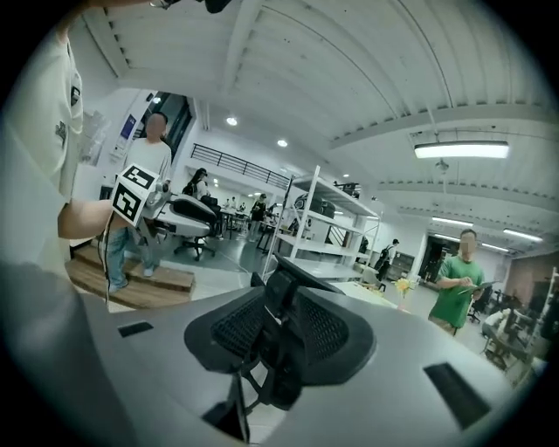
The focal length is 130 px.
1. If I drew a straight line from the chair at x=200, y=231 to the spot at pixel x=306, y=207, how long would it be? [meters]
around 1.41 m
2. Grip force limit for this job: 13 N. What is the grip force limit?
13 N
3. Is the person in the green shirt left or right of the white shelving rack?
Right
4. quick q: the spot at pixel x=306, y=207 farther from cam than the chair at x=200, y=231? Return a boolean.
true
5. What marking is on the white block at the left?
Black-and-white square marker patterns
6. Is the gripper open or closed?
The gripper looks closed or nearly closed.
7. Depth-wise, the spot at pixel x=355, y=114 or the spot at pixel x=163, y=200: which comes first?
the spot at pixel x=163, y=200
